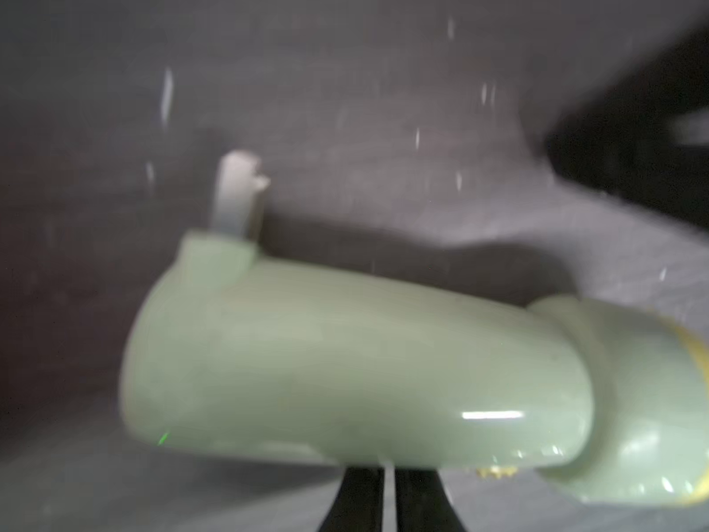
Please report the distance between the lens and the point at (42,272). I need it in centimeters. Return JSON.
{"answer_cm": 7.6}
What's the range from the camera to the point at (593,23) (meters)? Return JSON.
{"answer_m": 0.072}
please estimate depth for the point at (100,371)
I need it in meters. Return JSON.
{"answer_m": 0.083}
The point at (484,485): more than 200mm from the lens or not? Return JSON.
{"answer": false}
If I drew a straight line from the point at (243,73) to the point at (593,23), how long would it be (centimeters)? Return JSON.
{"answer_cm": 9.2}
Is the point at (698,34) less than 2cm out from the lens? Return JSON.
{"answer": false}
